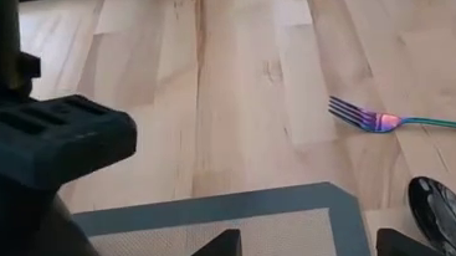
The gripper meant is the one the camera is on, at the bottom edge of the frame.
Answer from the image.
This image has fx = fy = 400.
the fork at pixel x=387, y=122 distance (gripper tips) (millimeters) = 287
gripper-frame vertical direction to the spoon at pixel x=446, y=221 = down
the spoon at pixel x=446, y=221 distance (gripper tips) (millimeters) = 211
